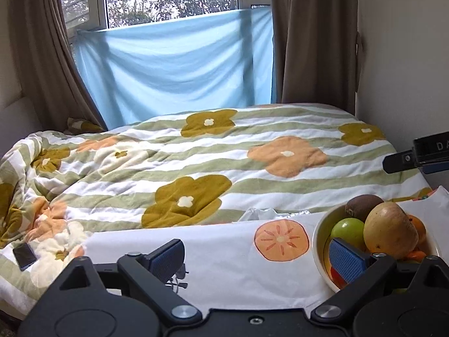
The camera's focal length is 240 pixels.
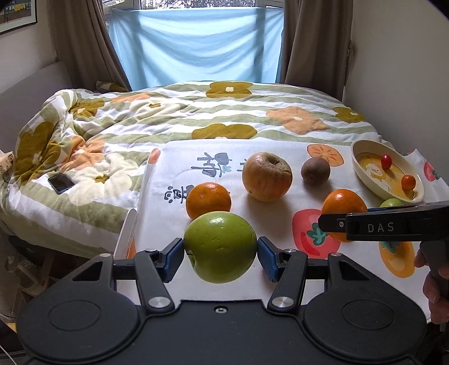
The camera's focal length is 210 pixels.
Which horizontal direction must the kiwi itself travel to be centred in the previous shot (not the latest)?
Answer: Left
